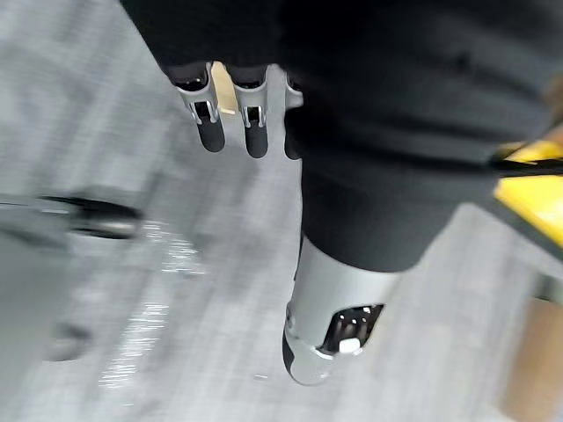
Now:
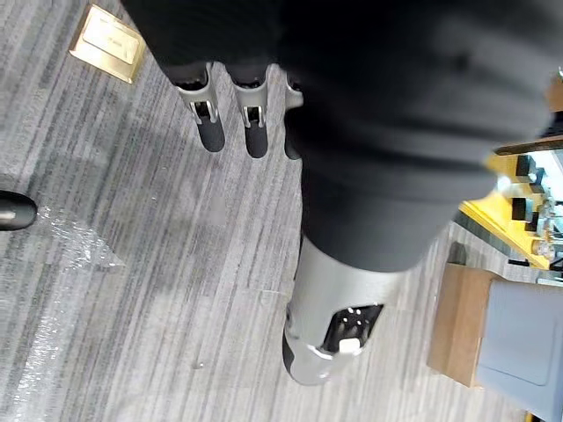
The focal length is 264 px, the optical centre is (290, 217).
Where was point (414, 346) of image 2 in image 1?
[487, 389]
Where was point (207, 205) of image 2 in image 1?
[277, 223]
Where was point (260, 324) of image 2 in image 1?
hidden
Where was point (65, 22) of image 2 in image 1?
hidden
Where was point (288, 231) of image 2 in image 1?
hidden
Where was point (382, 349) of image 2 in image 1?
[449, 388]
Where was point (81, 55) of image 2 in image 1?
hidden
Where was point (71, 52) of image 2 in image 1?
hidden
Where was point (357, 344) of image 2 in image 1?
on the gripper
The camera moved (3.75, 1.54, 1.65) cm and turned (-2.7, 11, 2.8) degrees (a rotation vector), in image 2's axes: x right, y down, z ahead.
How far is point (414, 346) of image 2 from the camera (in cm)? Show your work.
Match in image 1: (487, 389)
Lens distortion: small
Corrected for the turn = (487, 389) rotated by (2.7, -11, -2.8) degrees = (420, 347)
Parallax in x = 420 - 414 = 6 px, too small to triangulate
Depth ≈ 117.7 cm
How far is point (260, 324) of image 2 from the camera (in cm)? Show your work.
Match in image 1: hidden, so can't triangulate
Depth ≈ 67.5 cm
